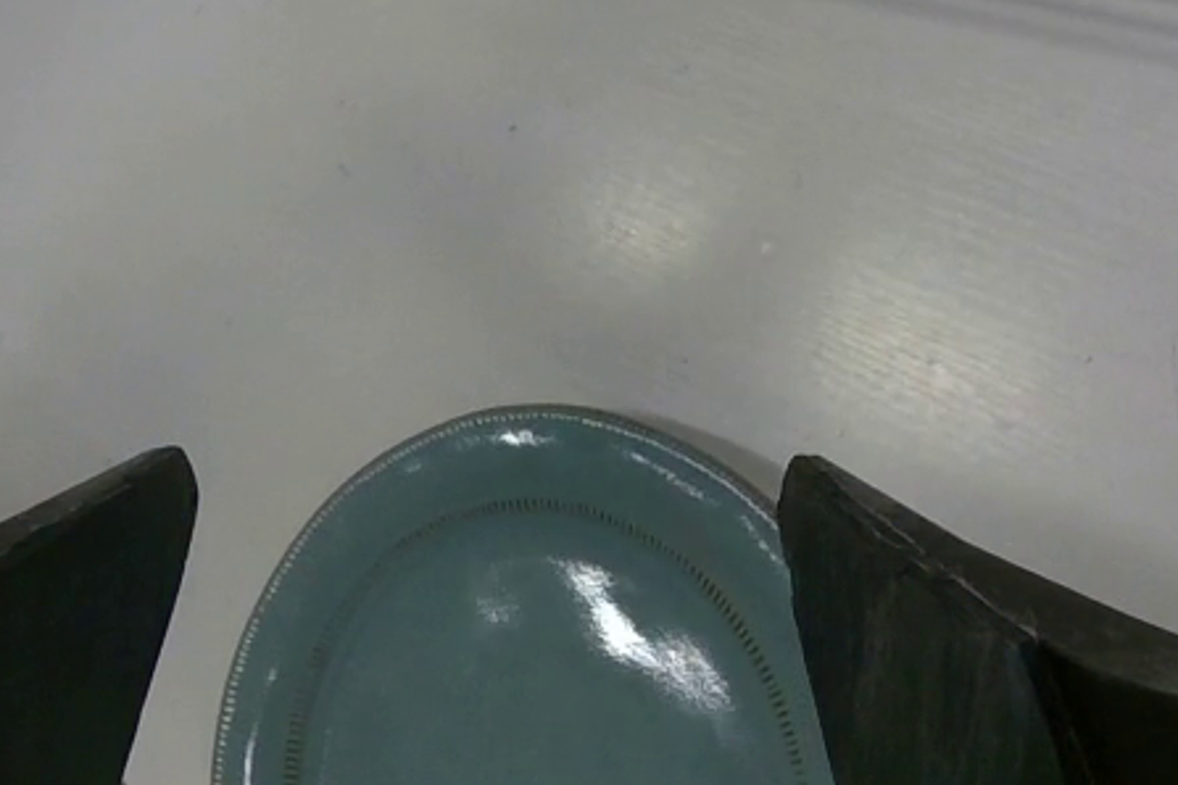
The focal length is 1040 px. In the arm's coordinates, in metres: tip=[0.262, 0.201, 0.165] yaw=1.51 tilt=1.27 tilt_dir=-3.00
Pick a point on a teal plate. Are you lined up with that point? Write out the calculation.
Teal plate: at (552, 775)
Where the gripper would land if lowered vertically: (813, 582)
Gap right in the image ≈ -0.076 m
Gap up in the image ≈ -0.049 m
Image right, in the arm's axes = (cos(yaw), sin(yaw)) = (cos(1.51), sin(1.51)) = (0.061, 0.998)
Image up, in the arm's axes = (-sin(yaw), cos(yaw)) = (-0.998, 0.061)
Move = gap right · image right + gap up · image up = -0.076 · (0.061, 0.998) + (-0.049) · (-0.998, 0.061) = (0.044, -0.079) m
Target = tip + move = (0.262, 0.201) + (0.044, -0.079) = (0.306, 0.122) m
Distance to move = √(0.044² + (-0.079)²) = 0.090 m
Lined up (within 0.02 m)? 0.090 ≥ 0.02, so no
